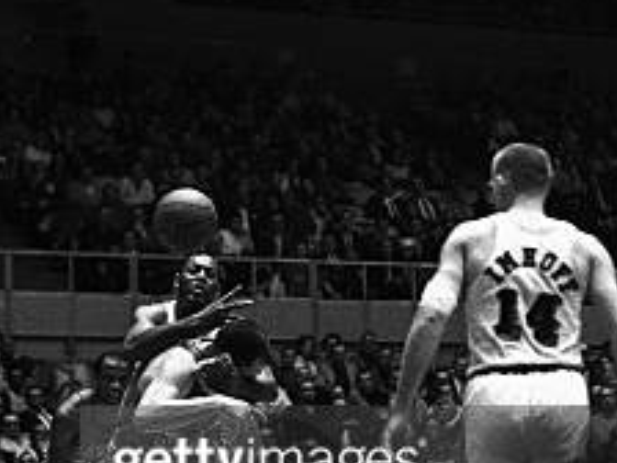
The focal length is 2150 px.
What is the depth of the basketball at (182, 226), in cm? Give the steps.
Edges: (185, 187), (185, 257)
Physical span ≈ 26.3 cm
Span in pixels = 257 - 187 = 70 px
Depth = focal length · physical span / span in pixels = 2150 · 26.3 / 70 = 807.8 cm
